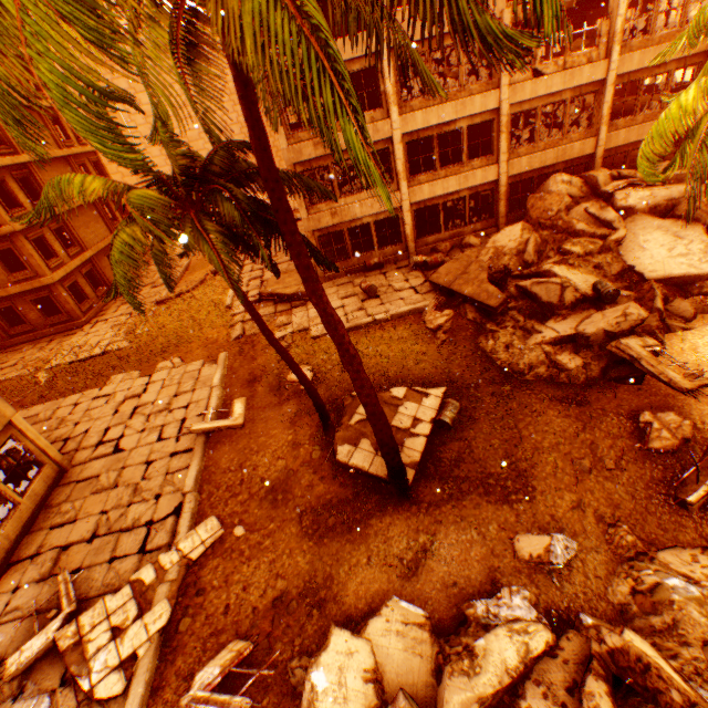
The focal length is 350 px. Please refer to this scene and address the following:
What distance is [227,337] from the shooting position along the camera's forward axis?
57.1 ft

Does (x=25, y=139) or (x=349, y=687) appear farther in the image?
(x=349, y=687)

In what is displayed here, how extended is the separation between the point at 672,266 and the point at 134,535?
19666mm

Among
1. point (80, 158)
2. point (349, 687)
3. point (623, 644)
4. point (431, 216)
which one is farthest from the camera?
point (80, 158)

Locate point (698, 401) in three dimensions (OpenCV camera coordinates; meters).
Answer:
(8.54, 1.17, 8.77)

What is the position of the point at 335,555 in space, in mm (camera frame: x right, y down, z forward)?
(-406, 4487, 7867)

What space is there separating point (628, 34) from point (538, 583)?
24000 millimetres

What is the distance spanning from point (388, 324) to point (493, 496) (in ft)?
26.0

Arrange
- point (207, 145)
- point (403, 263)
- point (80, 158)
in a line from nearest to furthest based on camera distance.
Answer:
1. point (403, 263)
2. point (80, 158)
3. point (207, 145)

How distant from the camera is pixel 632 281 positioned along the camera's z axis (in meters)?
13.3

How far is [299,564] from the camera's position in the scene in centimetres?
796

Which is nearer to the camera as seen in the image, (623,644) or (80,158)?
(623,644)

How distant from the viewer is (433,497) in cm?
864

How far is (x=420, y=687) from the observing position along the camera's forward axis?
5520 millimetres

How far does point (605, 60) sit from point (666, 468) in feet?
58.5

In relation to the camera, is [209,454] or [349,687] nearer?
[349,687]

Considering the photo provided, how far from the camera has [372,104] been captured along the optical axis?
27531 mm

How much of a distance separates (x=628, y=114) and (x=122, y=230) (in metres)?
27.1

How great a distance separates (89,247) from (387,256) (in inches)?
883

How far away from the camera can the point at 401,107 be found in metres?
15.4

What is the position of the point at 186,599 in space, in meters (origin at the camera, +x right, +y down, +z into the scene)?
(-3.87, 5.65, 8.16)

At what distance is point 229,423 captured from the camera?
1230cm

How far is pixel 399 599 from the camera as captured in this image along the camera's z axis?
6875 mm
